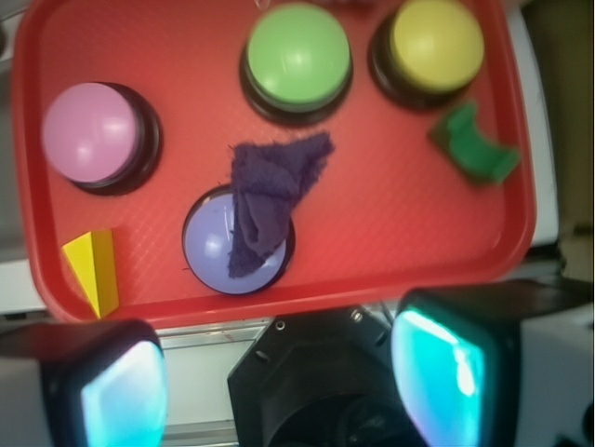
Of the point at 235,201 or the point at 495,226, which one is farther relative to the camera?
the point at 495,226

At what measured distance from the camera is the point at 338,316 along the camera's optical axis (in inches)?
9.57

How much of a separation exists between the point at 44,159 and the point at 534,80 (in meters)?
0.428

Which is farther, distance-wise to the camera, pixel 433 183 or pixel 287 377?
pixel 433 183

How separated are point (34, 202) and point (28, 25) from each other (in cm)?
14.7

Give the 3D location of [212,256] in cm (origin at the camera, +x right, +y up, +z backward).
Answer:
(-4.8, -1.9, -20.8)

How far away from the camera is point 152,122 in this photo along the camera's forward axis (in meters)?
0.225

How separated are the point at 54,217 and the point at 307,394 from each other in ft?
0.759

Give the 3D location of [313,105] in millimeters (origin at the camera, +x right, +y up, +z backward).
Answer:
(22, 88, -219)

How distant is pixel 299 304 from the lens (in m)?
0.237

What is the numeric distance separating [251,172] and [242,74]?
0.088m

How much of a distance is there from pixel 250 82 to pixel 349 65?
2.84 inches

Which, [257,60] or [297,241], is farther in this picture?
[297,241]

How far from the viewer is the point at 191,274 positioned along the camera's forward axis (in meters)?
0.243

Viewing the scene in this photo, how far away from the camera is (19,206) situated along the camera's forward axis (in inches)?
9.38

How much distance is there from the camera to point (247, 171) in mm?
192

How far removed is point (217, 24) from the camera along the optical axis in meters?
0.236

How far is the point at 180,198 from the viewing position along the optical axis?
24.0 centimetres

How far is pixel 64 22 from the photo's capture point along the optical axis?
22.9 cm

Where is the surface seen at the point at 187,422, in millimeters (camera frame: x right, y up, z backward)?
(-82, -166, -253)

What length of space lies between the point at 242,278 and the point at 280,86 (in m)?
0.136
